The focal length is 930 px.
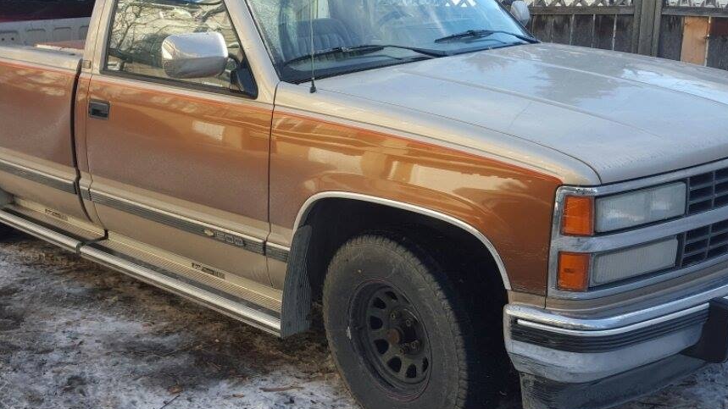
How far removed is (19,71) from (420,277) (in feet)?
9.24

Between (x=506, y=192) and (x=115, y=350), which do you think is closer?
(x=506, y=192)

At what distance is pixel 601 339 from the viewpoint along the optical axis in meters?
3.05

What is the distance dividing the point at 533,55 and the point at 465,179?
4.61ft

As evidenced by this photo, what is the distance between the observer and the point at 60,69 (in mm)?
4732

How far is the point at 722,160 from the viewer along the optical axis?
10.8 ft

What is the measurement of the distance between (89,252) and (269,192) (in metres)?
1.51

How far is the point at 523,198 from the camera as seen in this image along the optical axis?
120 inches

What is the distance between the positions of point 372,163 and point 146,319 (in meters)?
2.02

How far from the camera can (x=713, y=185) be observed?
10.7ft

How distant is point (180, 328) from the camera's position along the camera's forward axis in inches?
187

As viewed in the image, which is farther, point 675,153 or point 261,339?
point 261,339

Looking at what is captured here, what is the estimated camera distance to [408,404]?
3590 mm

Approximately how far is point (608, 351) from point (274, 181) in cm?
145

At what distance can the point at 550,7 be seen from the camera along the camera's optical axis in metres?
9.77

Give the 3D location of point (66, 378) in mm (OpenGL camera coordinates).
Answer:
(-1346, -791, -4170)

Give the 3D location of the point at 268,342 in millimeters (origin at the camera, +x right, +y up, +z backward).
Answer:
(-475, -681, -4620)

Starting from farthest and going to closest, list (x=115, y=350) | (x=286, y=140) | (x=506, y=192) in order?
(x=115, y=350), (x=286, y=140), (x=506, y=192)

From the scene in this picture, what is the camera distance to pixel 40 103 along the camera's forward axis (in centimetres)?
487

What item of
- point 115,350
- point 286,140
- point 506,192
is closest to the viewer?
point 506,192

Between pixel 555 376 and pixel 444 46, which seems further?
pixel 444 46

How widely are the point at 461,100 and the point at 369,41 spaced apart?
0.79 m

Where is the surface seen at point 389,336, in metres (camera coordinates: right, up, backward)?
(0.09, -0.50, -3.62)
